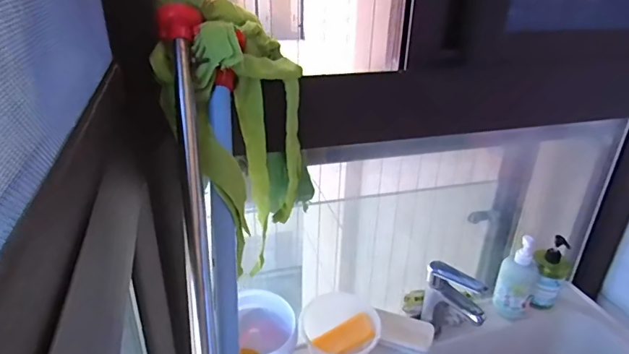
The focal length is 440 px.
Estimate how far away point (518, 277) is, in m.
0.896
